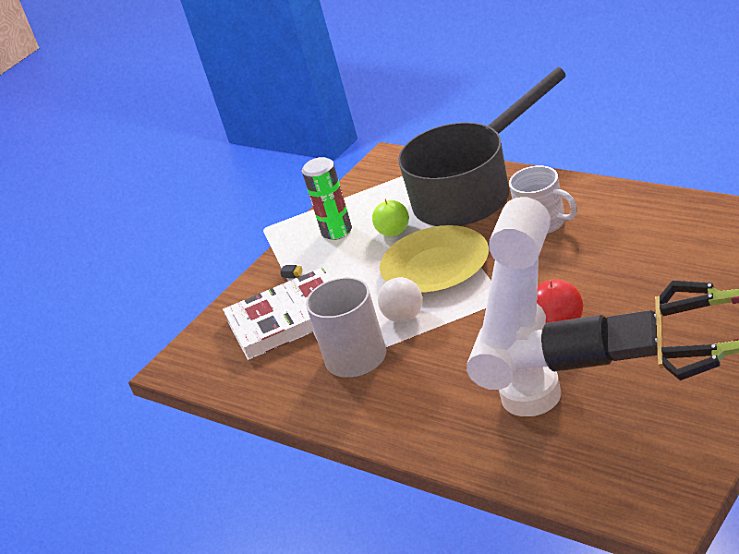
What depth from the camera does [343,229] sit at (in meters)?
2.162

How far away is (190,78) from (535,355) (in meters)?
2.926

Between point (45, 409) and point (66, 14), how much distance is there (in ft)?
8.038

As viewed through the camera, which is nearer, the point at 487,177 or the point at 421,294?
the point at 421,294

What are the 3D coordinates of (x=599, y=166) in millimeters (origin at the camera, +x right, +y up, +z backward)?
(589, 282, -3352)

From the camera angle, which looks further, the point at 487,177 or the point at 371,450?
the point at 487,177

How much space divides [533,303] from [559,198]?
435mm

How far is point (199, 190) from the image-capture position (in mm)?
3734

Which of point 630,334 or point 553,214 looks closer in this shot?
point 630,334

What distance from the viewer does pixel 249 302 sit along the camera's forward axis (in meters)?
2.042

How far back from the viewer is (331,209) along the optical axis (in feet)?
7.001

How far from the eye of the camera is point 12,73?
4.742 meters

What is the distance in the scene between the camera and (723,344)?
5.074 feet

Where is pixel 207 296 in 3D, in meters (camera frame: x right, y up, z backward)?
(-0.407, -0.050, -3.293)

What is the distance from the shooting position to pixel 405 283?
192.1 cm

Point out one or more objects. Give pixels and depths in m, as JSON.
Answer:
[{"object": "pot", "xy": [460, 157], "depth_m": 2.233}, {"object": "plug", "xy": [291, 270], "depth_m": 2.103}]

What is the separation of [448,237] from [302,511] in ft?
2.579

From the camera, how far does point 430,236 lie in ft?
6.866
